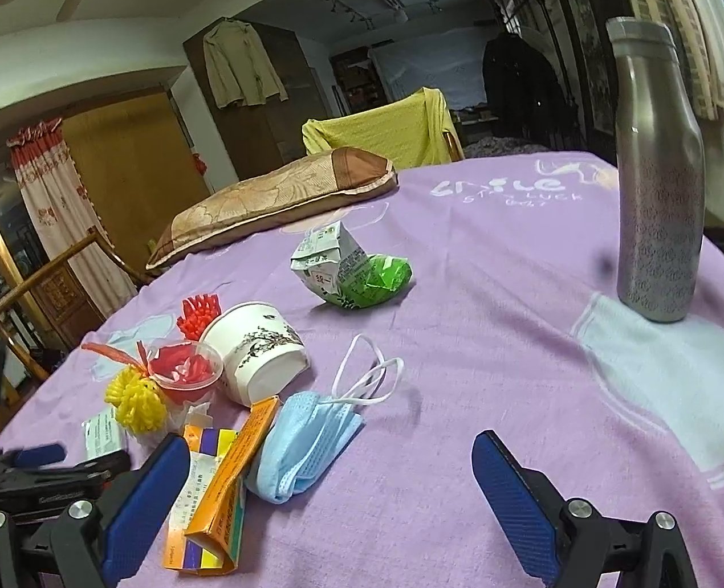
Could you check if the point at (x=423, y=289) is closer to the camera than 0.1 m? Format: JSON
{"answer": false}
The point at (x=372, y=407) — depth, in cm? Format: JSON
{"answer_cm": 20.8}
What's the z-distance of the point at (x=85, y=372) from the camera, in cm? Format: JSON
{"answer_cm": 38.8}
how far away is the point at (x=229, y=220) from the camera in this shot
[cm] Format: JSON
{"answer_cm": 70.1}
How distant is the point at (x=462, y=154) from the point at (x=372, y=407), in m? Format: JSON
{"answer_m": 1.190}
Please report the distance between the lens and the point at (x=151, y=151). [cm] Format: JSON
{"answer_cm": 203.5}
